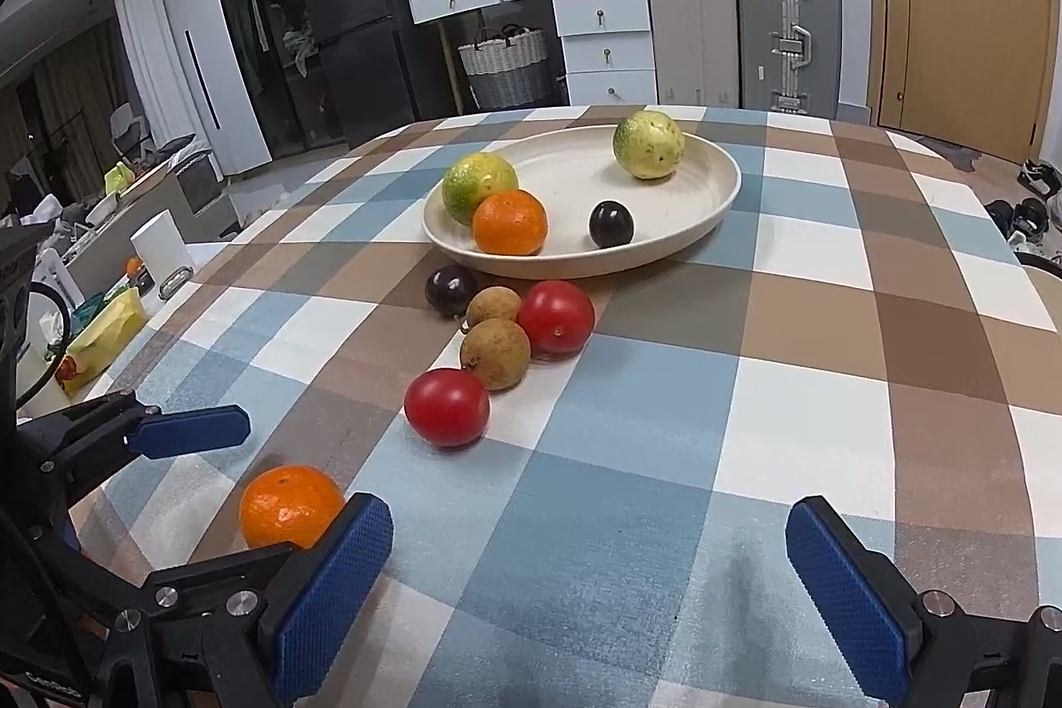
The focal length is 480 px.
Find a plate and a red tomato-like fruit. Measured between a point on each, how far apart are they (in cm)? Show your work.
Plate: pixel (568, 169), depth ≈ 34.2 cm
Red tomato-like fruit: pixel (447, 402), depth ≈ 16.1 cm
Gap in the image plane ≈ 16.7 cm
Depth gap = 34.2 − 16.1 = 18.1 cm
Distance = √(gap in the image plane² + depth gap²) = √(16.7² + 18.1²) = 24.6 cm
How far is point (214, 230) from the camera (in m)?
1.337
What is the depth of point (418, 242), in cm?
30.3
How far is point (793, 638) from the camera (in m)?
0.113
